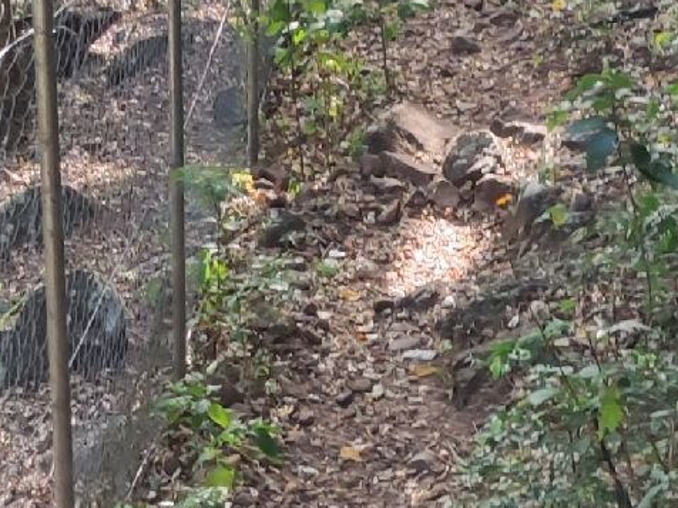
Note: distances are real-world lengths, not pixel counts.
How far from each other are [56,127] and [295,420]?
7.01ft

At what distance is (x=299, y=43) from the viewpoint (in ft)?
24.8

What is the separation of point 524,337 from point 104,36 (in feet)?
4.43

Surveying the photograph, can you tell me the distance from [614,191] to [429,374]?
99cm

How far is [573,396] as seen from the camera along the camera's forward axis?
4.34m

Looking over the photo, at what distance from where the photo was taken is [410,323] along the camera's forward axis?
6169 millimetres

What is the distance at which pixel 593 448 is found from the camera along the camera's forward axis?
14.4ft

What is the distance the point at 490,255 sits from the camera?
6.53m

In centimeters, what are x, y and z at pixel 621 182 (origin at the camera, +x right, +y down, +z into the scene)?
(89, -22, 614)

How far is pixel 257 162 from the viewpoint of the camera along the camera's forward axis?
7223 millimetres

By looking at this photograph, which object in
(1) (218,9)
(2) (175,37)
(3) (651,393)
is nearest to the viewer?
(3) (651,393)

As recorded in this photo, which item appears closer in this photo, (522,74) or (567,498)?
(567,498)

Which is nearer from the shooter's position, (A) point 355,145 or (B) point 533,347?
(B) point 533,347

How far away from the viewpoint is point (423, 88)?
8.07 meters

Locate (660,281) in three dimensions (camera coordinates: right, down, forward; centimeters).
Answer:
(87, 7, 526)

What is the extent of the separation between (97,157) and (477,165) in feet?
9.07

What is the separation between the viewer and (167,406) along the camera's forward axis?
17.1 feet

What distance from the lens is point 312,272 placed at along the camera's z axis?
649cm

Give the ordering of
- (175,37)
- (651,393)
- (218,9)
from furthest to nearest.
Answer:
(218,9)
(175,37)
(651,393)

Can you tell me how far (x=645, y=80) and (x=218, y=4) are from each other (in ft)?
5.92

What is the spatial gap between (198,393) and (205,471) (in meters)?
0.32

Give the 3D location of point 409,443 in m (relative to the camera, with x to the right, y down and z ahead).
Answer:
(0.20, 0.53, 5.49)

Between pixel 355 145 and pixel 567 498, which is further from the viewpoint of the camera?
pixel 355 145
